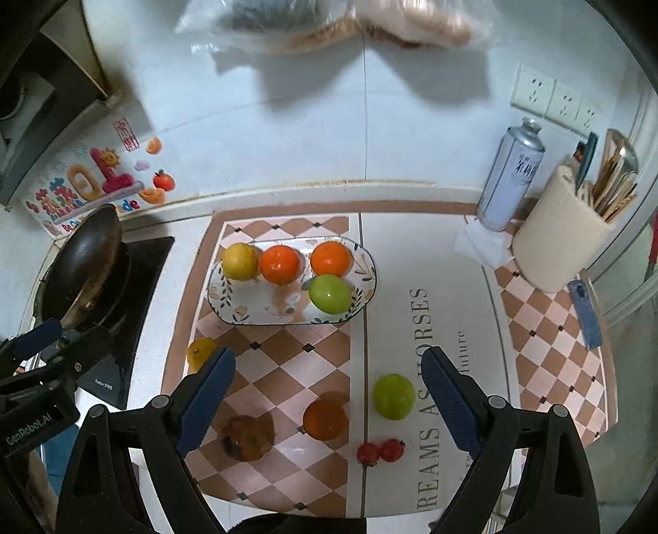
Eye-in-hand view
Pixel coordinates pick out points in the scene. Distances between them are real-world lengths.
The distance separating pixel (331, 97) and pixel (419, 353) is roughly 406 mm.
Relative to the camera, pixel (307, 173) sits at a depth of 457 mm.
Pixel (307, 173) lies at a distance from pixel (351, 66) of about 226 mm.
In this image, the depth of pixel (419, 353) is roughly 333 mm.
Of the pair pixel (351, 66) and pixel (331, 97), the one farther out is pixel (331, 97).
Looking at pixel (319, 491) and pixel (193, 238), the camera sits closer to pixel (319, 491).
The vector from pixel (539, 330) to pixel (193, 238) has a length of 703 mm.
